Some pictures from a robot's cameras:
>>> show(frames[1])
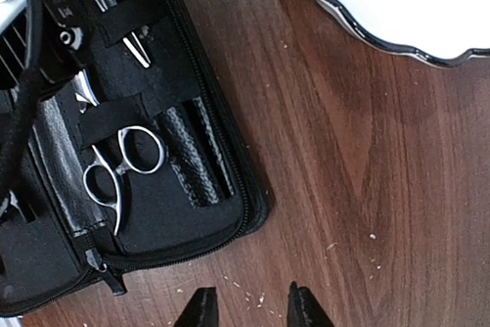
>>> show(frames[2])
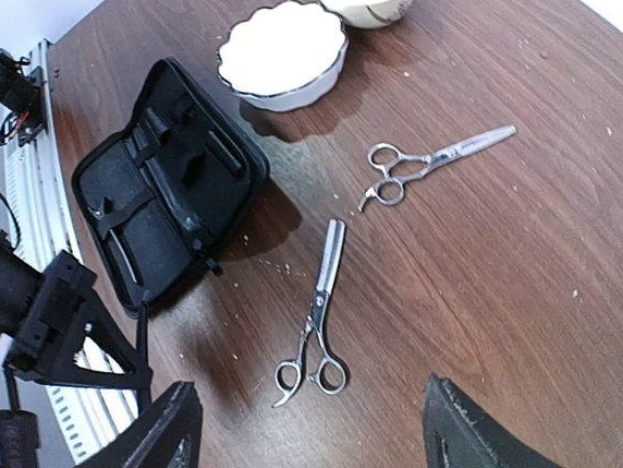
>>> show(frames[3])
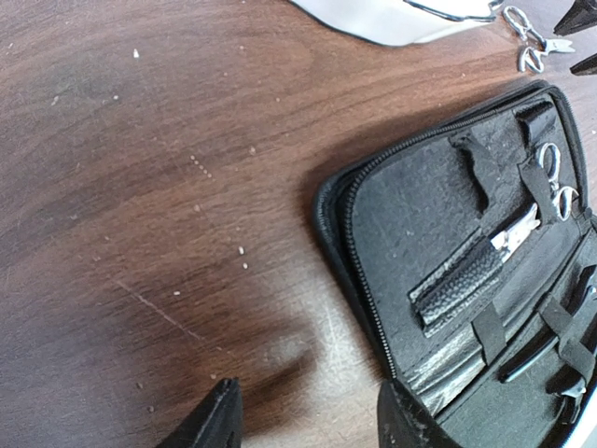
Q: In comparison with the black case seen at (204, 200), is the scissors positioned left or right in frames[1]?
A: Left.
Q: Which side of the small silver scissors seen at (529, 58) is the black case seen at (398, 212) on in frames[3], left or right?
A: Left.
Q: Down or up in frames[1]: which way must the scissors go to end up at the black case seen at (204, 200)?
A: Down.
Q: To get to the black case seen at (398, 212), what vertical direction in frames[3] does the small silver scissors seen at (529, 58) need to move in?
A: Down.
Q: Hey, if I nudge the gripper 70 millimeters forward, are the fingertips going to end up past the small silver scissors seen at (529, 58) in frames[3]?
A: No.
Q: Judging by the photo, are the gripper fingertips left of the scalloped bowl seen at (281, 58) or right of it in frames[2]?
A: Right.
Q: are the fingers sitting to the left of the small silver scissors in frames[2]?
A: Yes.
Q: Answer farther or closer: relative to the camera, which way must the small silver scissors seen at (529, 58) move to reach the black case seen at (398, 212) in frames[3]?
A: Closer.
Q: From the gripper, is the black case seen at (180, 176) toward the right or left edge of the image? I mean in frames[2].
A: Left.
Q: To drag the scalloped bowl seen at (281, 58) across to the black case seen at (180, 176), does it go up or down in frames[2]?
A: Down.
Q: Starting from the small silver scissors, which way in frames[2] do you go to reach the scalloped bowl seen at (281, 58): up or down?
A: Up.
